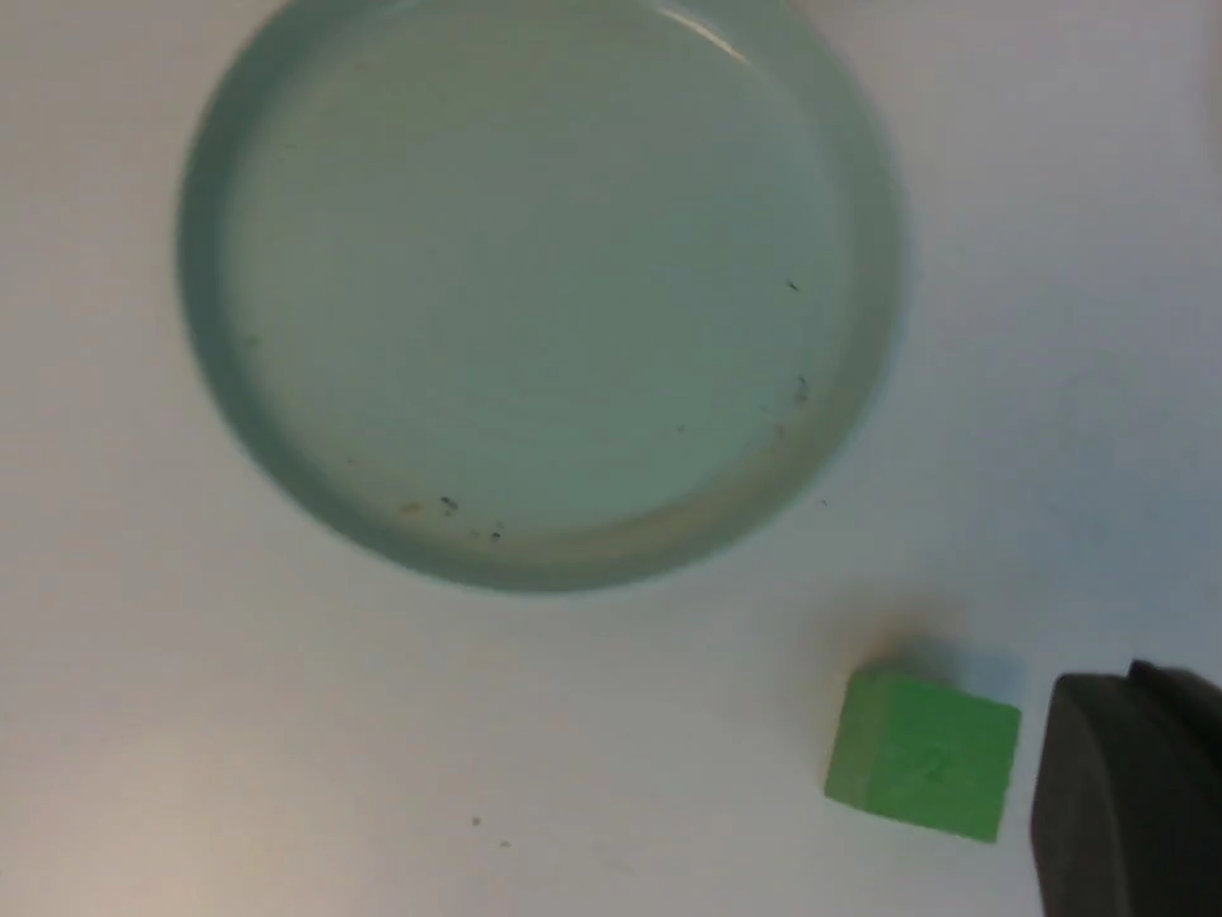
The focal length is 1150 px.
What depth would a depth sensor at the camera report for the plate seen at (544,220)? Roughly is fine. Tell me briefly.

The plate seen at (544,220) sits 12 inches from the camera.

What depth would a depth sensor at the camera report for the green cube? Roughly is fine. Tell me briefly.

The green cube sits 11 inches from the camera.

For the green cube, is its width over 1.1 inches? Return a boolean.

True

